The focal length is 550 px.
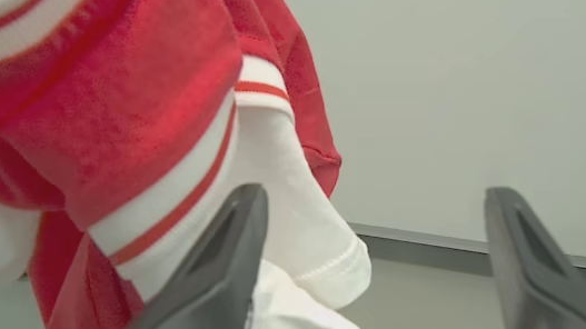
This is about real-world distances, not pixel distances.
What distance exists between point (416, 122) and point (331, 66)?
14.4 centimetres

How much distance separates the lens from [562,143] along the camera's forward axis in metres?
0.695

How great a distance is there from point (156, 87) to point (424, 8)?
629 mm

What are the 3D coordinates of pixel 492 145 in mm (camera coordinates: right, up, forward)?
(276, 26, 731)

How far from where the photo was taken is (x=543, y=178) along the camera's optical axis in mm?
726

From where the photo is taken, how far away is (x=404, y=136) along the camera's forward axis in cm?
77.6

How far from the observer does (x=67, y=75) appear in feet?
0.363

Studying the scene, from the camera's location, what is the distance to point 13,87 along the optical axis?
0.360ft

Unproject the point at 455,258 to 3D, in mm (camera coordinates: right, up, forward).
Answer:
(272, -158, 890)

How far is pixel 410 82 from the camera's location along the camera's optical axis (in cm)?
73.7

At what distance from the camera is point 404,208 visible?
0.831 meters

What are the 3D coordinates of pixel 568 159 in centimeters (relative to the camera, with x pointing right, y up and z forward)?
(37.3, 0.6, 70.1)

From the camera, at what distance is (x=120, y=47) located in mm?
112

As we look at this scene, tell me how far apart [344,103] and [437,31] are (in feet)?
0.562

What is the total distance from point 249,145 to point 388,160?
68.3 centimetres

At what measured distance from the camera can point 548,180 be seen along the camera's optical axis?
28.49 inches

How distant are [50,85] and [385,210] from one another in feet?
2.507

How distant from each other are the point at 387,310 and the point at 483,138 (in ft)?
0.949
